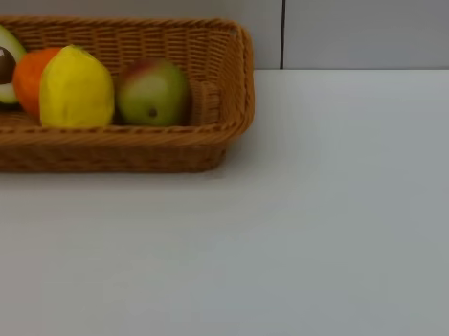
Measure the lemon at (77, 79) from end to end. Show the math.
Real span ≈ 7.4 cm
Edges: (77, 47), (77, 126)
Apparent span = 126 − 47 = 79 px
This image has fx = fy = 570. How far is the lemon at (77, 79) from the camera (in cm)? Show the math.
Depth = focal length × real span / apparent span = 570 × 7.4 / 79 = 53.4 cm
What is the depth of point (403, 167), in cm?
57.1
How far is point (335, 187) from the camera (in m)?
0.548
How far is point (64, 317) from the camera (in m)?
0.438
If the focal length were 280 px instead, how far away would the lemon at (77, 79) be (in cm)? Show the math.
Depth = focal length × real span / apparent span = 280 × 7.4 / 79 = 26.2 cm
